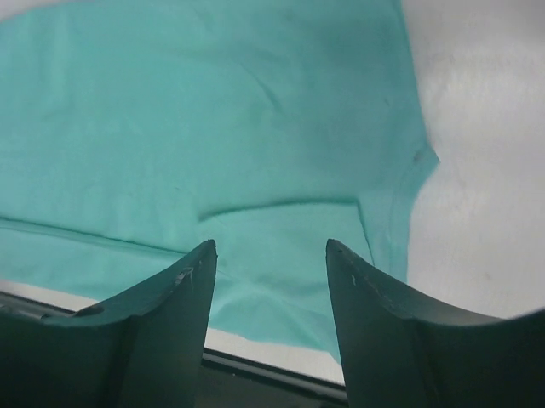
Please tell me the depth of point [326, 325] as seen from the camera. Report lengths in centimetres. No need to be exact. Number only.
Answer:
34
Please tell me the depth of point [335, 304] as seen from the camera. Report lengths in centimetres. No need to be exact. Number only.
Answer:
13
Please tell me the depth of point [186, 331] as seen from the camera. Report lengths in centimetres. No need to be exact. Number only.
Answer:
10
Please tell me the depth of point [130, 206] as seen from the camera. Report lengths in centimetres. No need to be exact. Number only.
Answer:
35
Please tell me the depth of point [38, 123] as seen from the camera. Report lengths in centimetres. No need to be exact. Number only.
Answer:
34
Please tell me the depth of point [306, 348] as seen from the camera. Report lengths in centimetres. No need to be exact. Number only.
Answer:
37
